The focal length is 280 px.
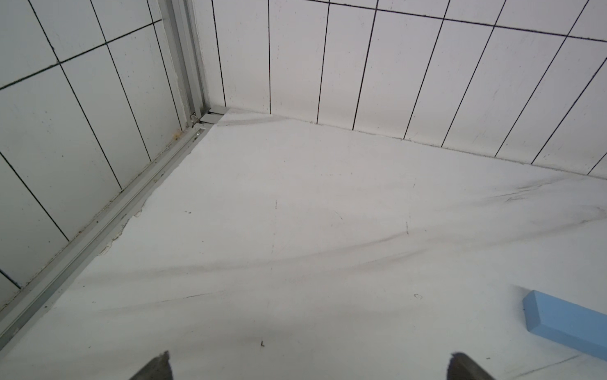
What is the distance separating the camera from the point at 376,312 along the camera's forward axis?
0.204 m

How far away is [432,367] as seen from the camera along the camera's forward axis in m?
0.181

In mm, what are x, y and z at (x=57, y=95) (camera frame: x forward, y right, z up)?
(253, -226, 81)

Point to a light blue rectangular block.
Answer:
(577, 331)

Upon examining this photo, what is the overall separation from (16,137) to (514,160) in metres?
0.575

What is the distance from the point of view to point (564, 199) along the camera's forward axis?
328 mm

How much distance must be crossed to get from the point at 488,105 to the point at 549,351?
0.950 feet

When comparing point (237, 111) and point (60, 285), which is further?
point (237, 111)

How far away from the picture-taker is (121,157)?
0.333 meters

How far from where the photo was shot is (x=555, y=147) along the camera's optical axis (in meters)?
0.391

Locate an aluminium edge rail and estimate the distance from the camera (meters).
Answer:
(66, 269), 0.253 meters

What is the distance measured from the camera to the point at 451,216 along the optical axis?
28.8 cm

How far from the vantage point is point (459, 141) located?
1.357ft

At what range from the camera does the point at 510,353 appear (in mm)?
193

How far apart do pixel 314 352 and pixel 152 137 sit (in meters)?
0.339

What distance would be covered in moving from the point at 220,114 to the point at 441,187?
1.091ft

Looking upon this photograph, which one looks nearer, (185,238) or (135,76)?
(185,238)

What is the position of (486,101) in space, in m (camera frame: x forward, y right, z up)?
(0.379, 0.241, 0.108)

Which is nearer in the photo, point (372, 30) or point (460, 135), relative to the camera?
point (372, 30)
